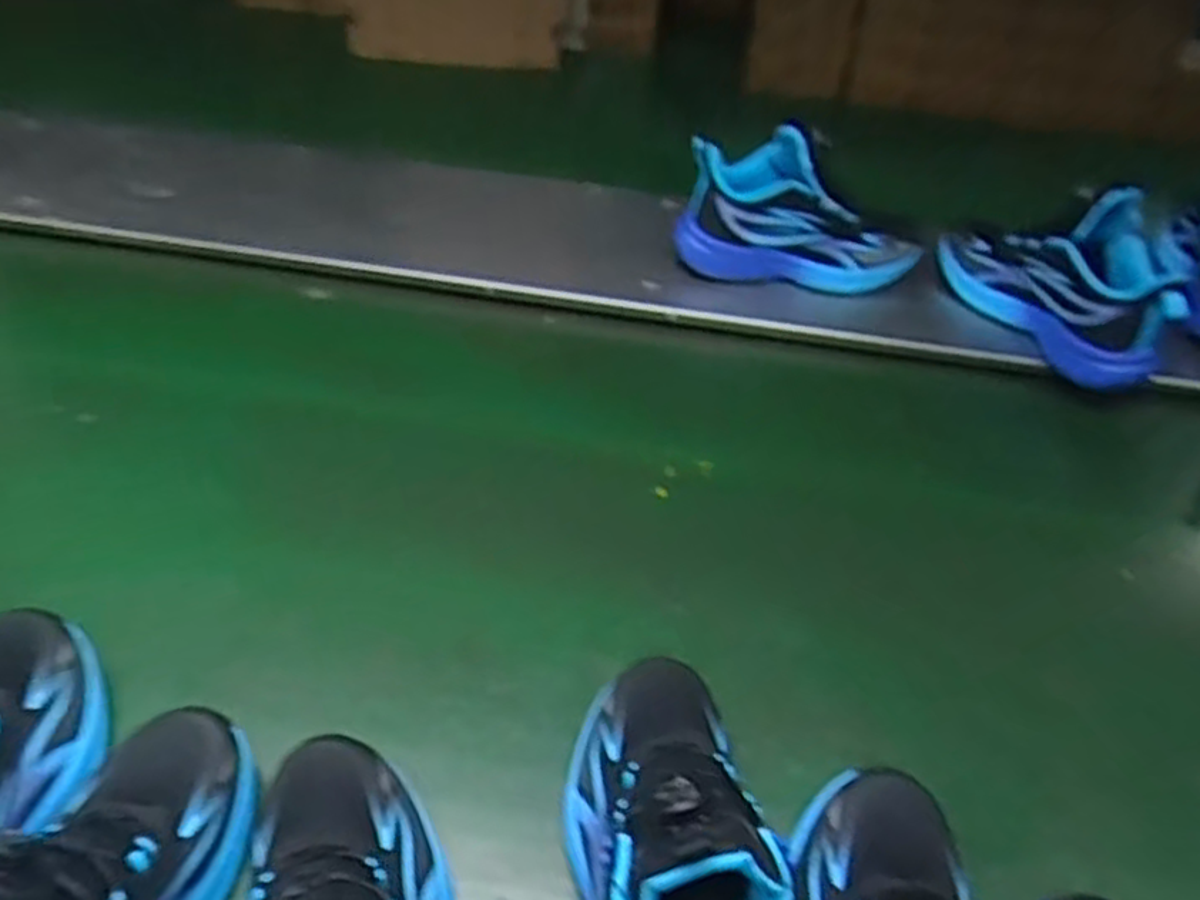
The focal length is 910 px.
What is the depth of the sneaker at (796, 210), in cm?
91.2
